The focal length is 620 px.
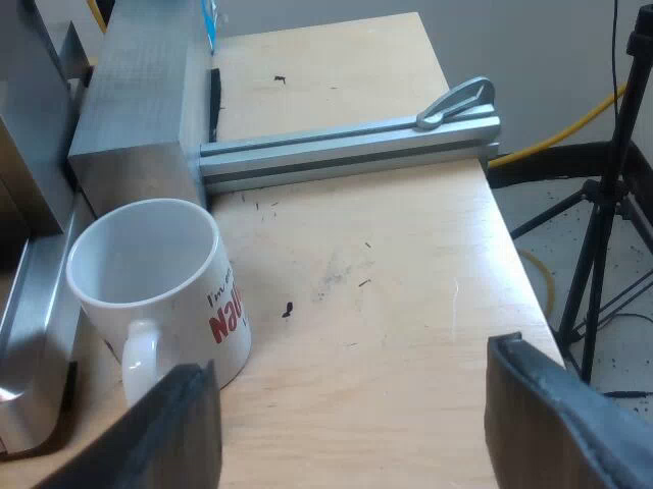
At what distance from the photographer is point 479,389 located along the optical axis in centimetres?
36.7

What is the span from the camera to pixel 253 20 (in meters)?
1.21

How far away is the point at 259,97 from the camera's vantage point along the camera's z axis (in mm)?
608

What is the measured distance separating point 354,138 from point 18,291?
26.3 cm

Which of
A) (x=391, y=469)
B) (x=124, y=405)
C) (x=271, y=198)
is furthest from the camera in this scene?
(x=271, y=198)

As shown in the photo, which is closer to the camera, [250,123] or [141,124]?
[141,124]

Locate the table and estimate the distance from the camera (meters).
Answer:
(388, 265), 0.441 meters

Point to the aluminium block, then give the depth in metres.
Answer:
(137,102), 0.468 metres

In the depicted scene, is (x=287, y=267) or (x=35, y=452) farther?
(x=287, y=267)

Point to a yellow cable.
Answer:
[556,138]

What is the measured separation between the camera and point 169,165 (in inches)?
17.38

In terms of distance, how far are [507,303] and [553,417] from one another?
329 millimetres

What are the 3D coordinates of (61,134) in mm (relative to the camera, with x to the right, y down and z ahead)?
(-193, -85, 442)

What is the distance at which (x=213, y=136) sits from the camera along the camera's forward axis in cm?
56.4

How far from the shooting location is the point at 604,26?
1297 mm

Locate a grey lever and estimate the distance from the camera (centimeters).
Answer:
(459, 99), 50.2 centimeters

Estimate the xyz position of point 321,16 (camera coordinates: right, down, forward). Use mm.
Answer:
(-27, -465, 1217)

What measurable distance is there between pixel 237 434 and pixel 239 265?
135mm

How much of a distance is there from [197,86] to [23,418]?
30.9 cm

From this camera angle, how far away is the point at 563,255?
1.47 metres

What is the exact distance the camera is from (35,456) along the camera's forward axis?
1.189ft

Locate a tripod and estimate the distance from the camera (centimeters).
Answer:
(601, 224), 97.8 centimeters
